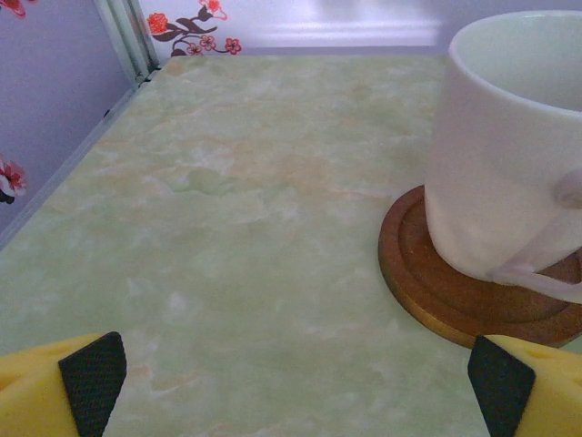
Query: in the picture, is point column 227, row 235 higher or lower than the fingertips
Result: higher
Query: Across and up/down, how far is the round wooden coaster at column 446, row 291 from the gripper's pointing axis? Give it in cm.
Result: right: 7.4 centimetres; down: 4.4 centimetres
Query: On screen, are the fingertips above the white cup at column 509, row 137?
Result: no
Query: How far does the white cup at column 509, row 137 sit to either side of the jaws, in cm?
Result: right: 6.6 centimetres
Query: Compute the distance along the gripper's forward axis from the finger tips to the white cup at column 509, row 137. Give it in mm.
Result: 41 millimetres
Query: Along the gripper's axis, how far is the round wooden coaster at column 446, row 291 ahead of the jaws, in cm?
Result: 6.7 centimetres
